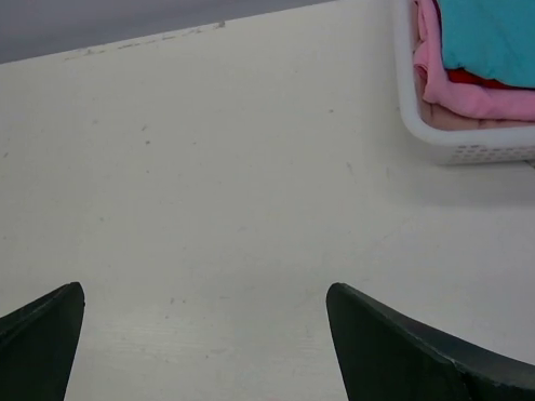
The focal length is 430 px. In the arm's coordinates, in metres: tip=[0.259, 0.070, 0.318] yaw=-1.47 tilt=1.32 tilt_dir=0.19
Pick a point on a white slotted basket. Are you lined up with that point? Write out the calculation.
White slotted basket: at (516, 144)
Going straight down, the gripper lands at: (309, 383)
Offset right in the picture: about 0.207 m
Offset up in the picture: about 0.186 m
Picture right, in the arm's axes = (cos(yaw), sin(yaw)) = (cos(-1.47), sin(-1.47)) = (0.101, -0.995)
Picture up, in the arm's axes = (-sin(yaw), cos(yaw)) = (0.995, 0.101)
Move = offset right * picture right + offset up * picture up = 0.207 * (0.101, -0.995) + 0.186 * (0.995, 0.101) = (0.206, -0.187) m
New position = tip + move = (0.259, 0.070) + (0.206, -0.187) = (0.465, -0.117) m
Distance to move = sqrt(0.206^2 + (-0.187)^2) = 0.278 m
Lined up (within 0.02 m)? 0.278 >= 0.02, so no
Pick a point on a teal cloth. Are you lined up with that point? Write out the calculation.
Teal cloth: at (492, 12)
Going straight down, the gripper lands at: (309, 383)
Offset right in the picture: about 0.217 m
Offset up in the picture: about 0.324 m
Picture right, in the arm's axes = (cos(yaw), sin(yaw)) = (cos(-1.47), sin(-1.47)) = (0.101, -0.995)
Picture up, in the arm's axes = (-sin(yaw), cos(yaw)) = (0.995, 0.101)
Move = offset right * picture right + offset up * picture up = 0.217 * (0.101, -0.995) + 0.324 * (0.995, 0.101) = (0.344, -0.183) m
New position = tip + move = (0.259, 0.070) + (0.344, -0.183) = (0.603, -0.113) m
Distance to move = sqrt(0.344^2 + (-0.183)^2) = 0.390 m
Lined up (within 0.02 m)? 0.390 >= 0.02, so no
